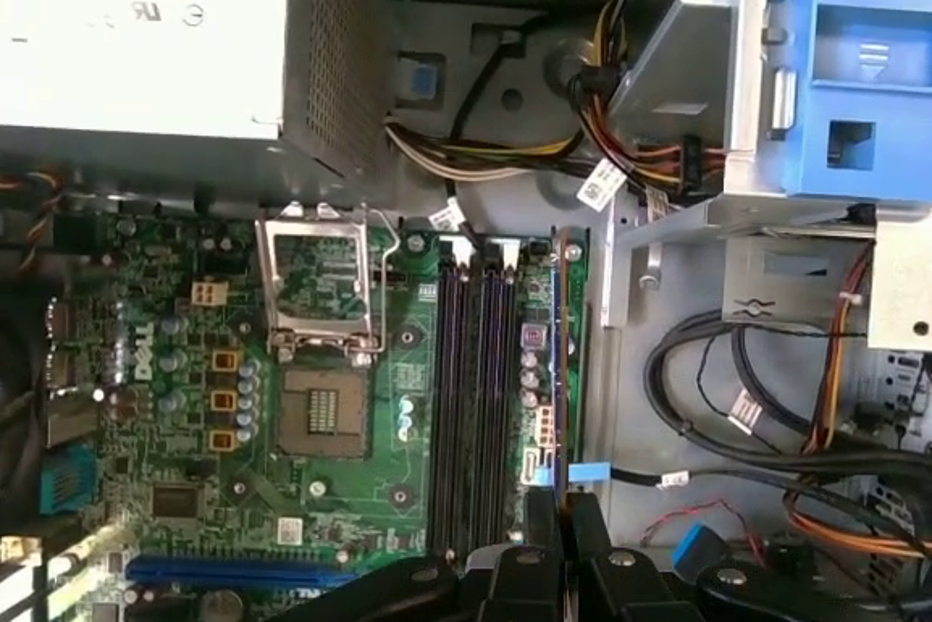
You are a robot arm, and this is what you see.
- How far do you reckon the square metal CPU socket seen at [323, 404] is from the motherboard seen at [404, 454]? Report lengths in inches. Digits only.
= 1.7
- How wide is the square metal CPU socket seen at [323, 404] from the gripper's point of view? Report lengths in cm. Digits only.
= 4.0
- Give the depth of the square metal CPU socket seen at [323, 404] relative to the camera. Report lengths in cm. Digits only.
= 29.6
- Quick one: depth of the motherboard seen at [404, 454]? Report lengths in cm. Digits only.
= 30.0
